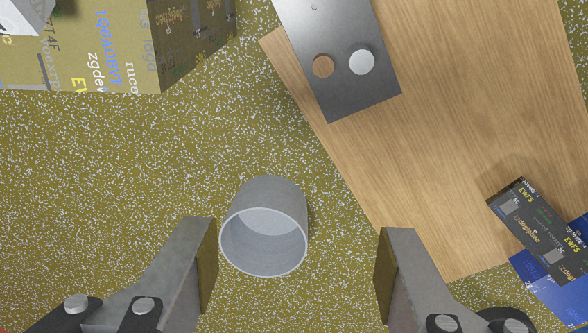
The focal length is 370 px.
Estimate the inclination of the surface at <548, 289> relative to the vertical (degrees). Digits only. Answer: 90
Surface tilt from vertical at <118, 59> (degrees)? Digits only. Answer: 90
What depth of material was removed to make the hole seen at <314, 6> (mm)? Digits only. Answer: 6
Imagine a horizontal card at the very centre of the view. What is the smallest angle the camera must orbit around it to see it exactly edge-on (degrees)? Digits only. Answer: 62
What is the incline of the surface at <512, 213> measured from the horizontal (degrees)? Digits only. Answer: 26
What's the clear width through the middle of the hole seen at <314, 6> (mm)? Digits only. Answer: 5
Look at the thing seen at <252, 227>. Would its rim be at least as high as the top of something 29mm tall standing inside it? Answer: Yes.
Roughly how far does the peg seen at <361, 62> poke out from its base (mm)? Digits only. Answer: 31
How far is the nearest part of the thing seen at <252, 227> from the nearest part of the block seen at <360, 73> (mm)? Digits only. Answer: 84
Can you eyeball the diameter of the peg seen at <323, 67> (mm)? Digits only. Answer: 17
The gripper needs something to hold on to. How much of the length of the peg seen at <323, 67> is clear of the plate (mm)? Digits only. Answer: 13
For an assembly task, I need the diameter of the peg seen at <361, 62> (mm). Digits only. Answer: 18
